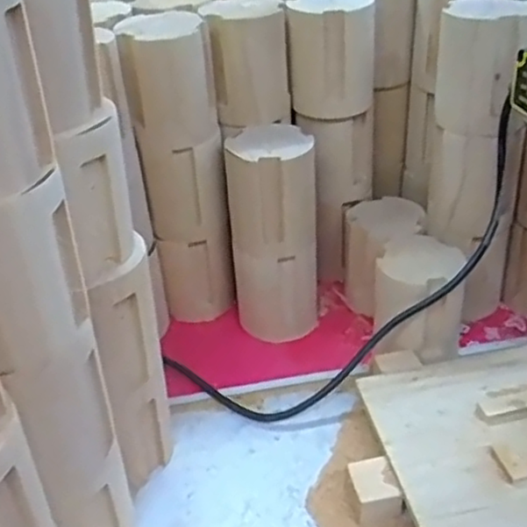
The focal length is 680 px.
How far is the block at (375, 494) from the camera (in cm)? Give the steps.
Endpoints: (368, 458), (384, 522)
Actual size ≈ 4.8 cm
Apparent size = √((384 − 368)² + (522 − 458)²) = 66 px
Distance from the camera = focal length × actual size ÷ apparent size = 680 × 4.8 ÷ 66 = 49.5 cm
